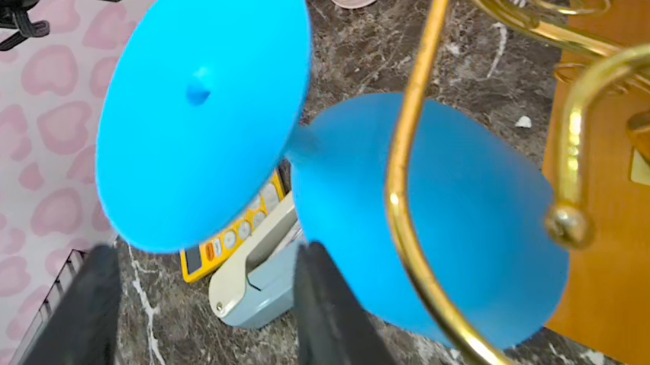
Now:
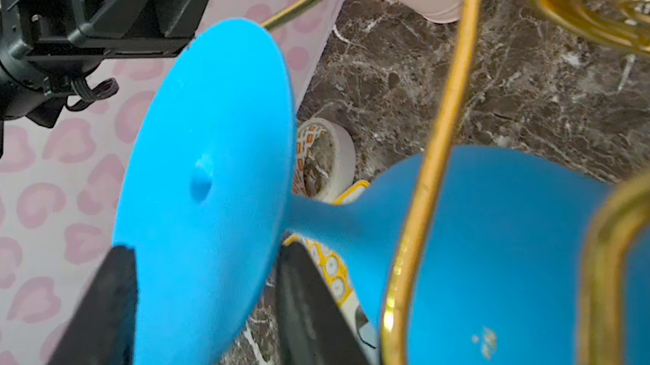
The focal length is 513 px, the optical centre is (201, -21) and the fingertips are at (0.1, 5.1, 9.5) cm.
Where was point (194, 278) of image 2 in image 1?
[186, 175]
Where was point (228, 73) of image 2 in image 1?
out of view
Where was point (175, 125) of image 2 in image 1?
[173, 39]
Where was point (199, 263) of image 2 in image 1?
[193, 161]
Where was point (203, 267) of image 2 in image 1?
[196, 165]
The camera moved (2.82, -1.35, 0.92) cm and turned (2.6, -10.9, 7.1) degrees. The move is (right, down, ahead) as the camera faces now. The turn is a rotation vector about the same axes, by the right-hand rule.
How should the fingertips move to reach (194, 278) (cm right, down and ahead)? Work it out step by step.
Match in image 1: (186, 175)
Lens distortion: small
Corrected for the turn = (186, 175) rotated by (-2.6, 10.9, -7.1) degrees = (312, 200)
Disparity in x = 312 - 194 = 118 px
Pixels from centre = 312 - 201 = 111 px
Depth = (focal length * move right - pixels from centre * move ahead) / disparity = (513 * 2.82 - 111 * 0.92) / 118 = (1446.66 - 102.12) / 118 = 1344.54 / 118 = 11.4 cm
Right of the camera ~ -0.1 cm
Down from the camera ~ 6.2 cm
Offset = (right, down, depth) - fingertips = (-0.1, 6.2, 11.4) - (0.1, 5.1, 9.5) = (-0.2, 1.1, 1.9) cm
Is that point where the fingertips would close? no
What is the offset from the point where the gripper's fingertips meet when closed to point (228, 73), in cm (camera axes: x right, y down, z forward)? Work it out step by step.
Match in image 1: out of view, so can't triangulate
Depth ~ 12.7 cm
Right of the camera = (x - centre x) * depth / focal length = (228 - 201) * 12.7 / 513 = 0.7 cm
Down from the camera = (y - centre y) * depth / focal length = (73 - (-21)) * 12.7 / 513 = 2.3 cm
Offset = (right, down, depth) - fingertips = (0.7, 2.3, 12.7) - (0.1, 5.1, 9.5) = (0.6, -2.8, 3.2) cm
Is that point where the fingertips would close? no
